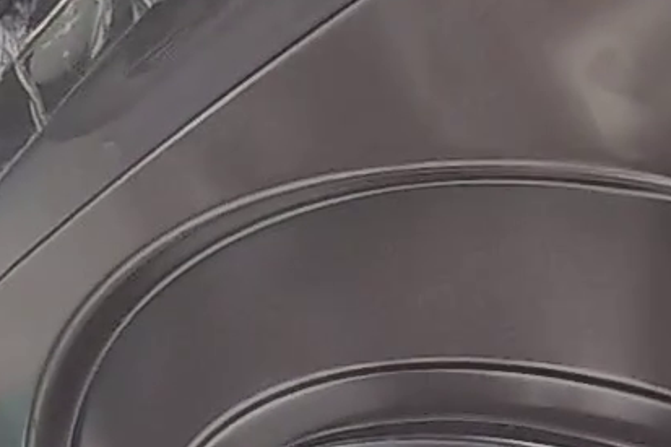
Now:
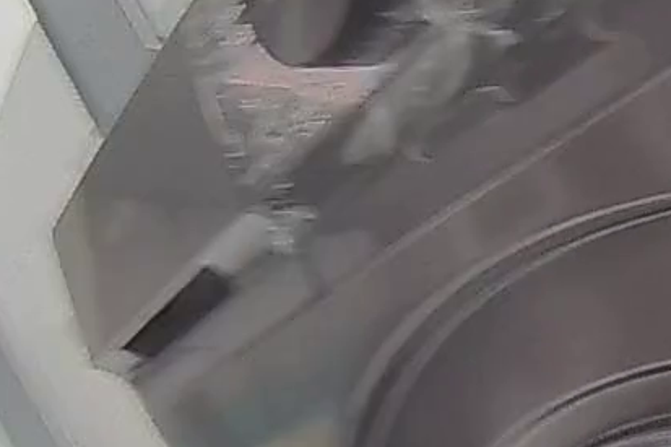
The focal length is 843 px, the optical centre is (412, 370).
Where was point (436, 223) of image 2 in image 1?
[92, 209]
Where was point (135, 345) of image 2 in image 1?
out of view
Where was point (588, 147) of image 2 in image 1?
[235, 124]
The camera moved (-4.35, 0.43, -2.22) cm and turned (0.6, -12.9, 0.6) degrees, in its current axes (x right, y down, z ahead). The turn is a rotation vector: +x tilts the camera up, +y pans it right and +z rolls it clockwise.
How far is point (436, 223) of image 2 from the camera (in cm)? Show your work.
Match in image 1: (92, 209)
Lens distortion: too large to triangulate
Estimated depth ≈ 25.6 cm
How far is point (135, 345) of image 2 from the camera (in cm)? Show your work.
Match in image 1: out of view, so can't triangulate
Estimated depth ≈ 41.4 cm
